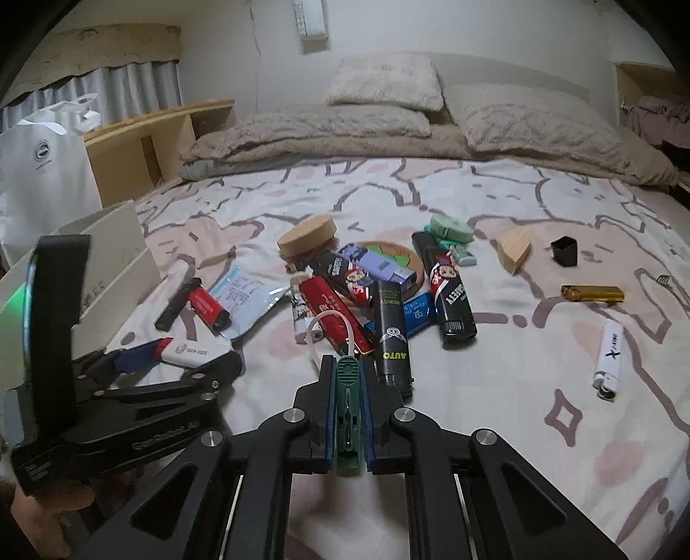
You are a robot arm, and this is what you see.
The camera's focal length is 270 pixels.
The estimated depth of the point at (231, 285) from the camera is 0.24 metres.
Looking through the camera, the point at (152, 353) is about 0.17 metres away.
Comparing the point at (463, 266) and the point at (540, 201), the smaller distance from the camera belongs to the point at (463, 266).
